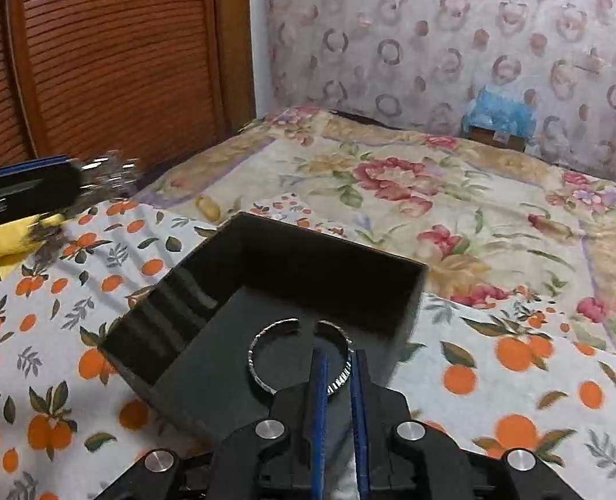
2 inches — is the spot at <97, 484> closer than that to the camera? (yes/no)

No

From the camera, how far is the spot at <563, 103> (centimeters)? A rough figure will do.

136 centimeters

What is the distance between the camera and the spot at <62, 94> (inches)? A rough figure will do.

27 inches

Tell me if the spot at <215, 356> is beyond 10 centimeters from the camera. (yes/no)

Yes

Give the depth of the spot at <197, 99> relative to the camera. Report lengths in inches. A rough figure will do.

44 inches

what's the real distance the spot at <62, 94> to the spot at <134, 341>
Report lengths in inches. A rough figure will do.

34 inches

